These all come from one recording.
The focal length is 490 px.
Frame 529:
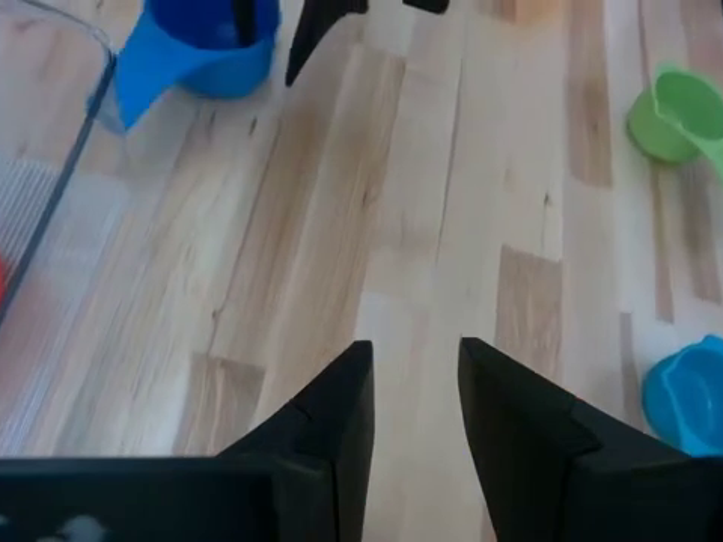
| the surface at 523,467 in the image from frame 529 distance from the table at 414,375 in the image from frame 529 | 9 inches |
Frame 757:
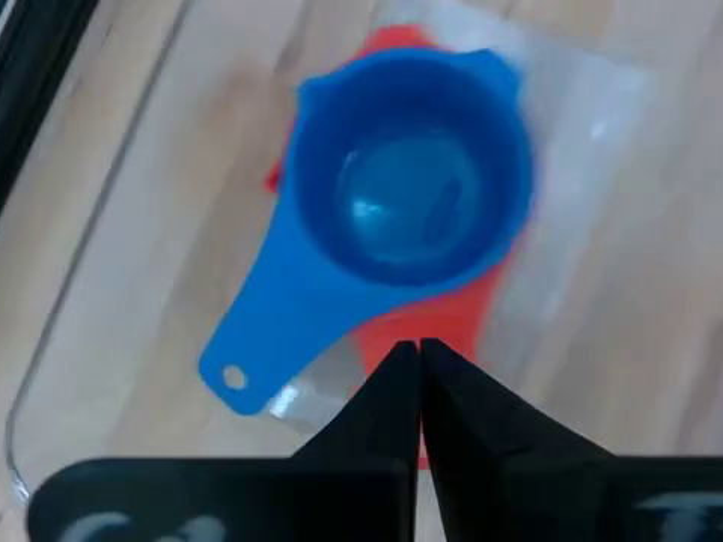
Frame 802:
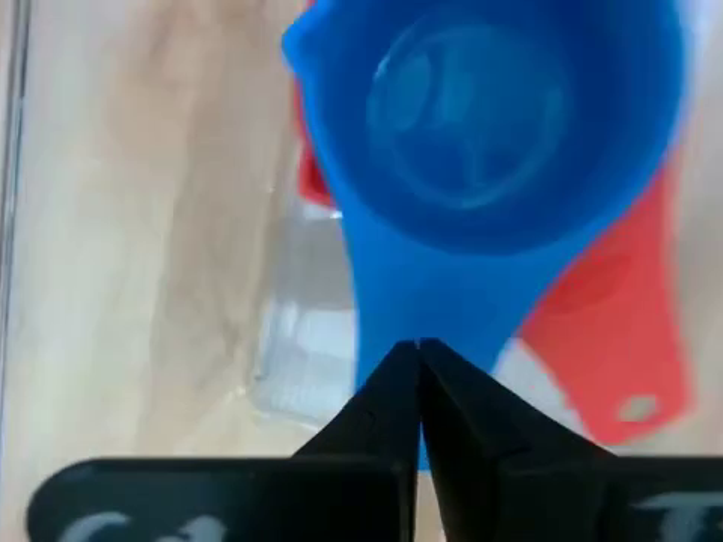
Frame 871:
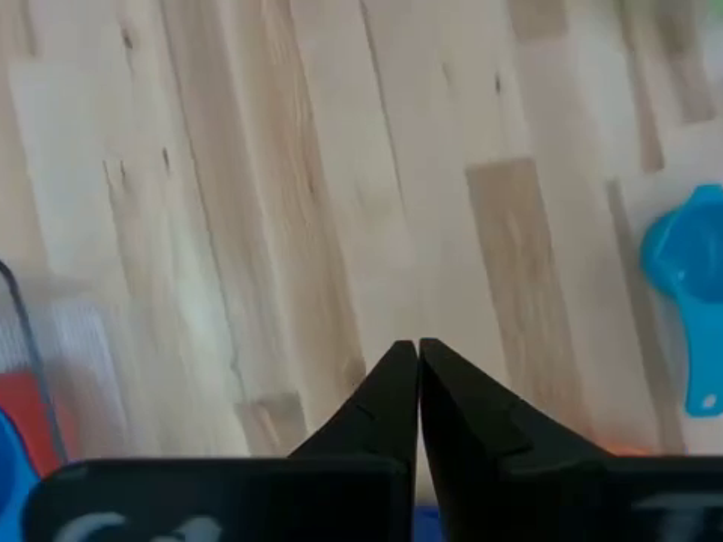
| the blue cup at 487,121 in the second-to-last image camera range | 6 inches |
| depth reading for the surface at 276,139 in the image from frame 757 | 9 inches |
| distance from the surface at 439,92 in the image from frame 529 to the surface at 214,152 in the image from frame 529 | 7 inches |
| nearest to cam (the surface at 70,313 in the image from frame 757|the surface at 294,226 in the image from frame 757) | The surface at 294,226 in the image from frame 757 |
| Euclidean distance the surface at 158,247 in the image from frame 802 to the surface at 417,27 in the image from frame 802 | 5 inches |
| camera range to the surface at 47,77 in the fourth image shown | 12 inches |
